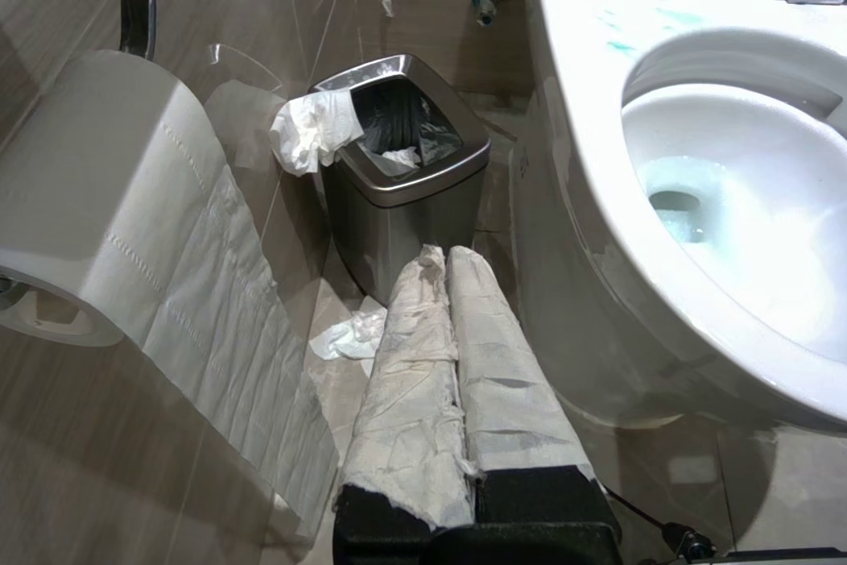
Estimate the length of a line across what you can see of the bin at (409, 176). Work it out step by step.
Actual size ≈ 21.4 cm
Endpoints: (324, 195), (488, 159)
Apparent size = √((488 - 324)² + (195 - 159)²) = 168 px
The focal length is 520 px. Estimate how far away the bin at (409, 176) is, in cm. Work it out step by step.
Depth = focal length × actual size / apparent size = 520 × 21.4 / 168 = 66.2 cm
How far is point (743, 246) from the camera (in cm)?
58.3
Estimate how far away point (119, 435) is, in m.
0.344
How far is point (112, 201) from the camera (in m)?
0.178
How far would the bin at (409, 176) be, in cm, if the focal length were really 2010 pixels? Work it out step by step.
Depth = focal length × actual size / apparent size = 2010 × 21.4 / 168 = 256.0 cm
